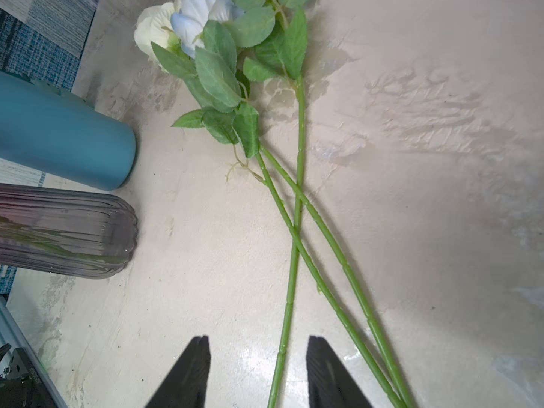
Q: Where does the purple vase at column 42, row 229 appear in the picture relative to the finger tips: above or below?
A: Above.
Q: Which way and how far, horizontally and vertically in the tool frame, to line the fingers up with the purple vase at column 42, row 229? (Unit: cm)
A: 23 centimetres left and 5 centimetres down.
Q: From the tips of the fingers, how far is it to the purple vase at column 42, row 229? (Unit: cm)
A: 28 centimetres.
